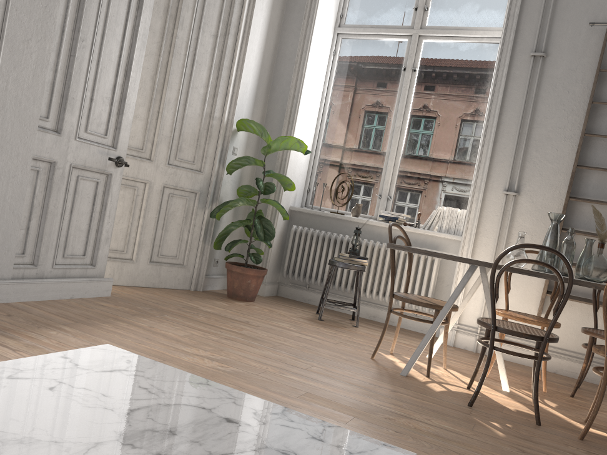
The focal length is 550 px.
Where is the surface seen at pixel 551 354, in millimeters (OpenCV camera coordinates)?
(1971, 1009, 4414)

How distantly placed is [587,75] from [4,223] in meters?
4.37

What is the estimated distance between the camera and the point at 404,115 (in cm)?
555

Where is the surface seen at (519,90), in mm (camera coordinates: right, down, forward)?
(1807, -1147, 4652)

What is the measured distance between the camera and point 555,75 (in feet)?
14.9

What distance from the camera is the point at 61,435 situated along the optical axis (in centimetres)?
90

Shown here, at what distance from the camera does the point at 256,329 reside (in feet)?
12.7

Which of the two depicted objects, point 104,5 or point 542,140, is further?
point 542,140

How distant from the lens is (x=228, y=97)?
16.4 feet

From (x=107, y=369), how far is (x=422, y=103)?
4801 mm

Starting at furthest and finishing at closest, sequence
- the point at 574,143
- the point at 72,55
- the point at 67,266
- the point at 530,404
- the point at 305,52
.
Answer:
1. the point at 305,52
2. the point at 574,143
3. the point at 67,266
4. the point at 72,55
5. the point at 530,404

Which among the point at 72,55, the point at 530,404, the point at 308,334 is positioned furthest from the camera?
the point at 308,334

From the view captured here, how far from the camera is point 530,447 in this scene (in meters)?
2.50

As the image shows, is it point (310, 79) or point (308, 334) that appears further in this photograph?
point (310, 79)

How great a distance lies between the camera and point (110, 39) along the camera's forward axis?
376 centimetres

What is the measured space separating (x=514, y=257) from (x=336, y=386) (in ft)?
4.54

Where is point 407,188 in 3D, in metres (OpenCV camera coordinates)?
(1.03, -0.39, 5.51)

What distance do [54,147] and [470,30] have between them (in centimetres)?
391

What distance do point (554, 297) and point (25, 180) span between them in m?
3.63

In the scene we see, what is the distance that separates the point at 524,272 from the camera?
2.98 m

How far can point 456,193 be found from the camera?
5.31 metres

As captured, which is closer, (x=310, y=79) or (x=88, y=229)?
(x=88, y=229)

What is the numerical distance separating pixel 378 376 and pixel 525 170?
7.72 ft
